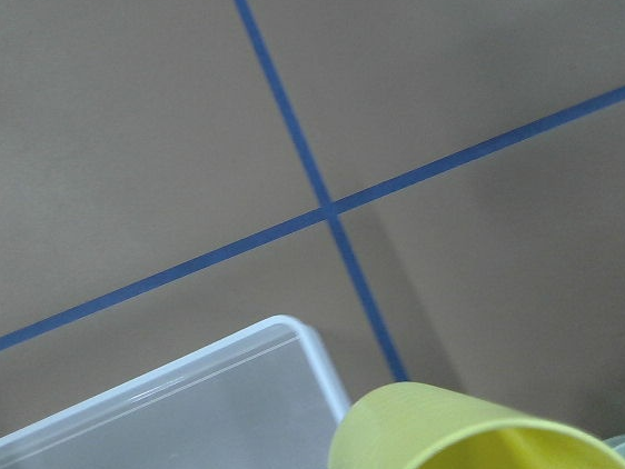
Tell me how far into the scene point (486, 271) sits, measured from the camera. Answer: roughly 37.0 cm
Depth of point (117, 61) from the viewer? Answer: roughly 42.6 cm
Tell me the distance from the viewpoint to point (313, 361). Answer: roughly 37.6 cm
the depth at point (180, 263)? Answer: roughly 39.8 cm
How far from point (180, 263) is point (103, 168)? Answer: roughly 10.4 cm
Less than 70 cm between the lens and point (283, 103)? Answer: yes
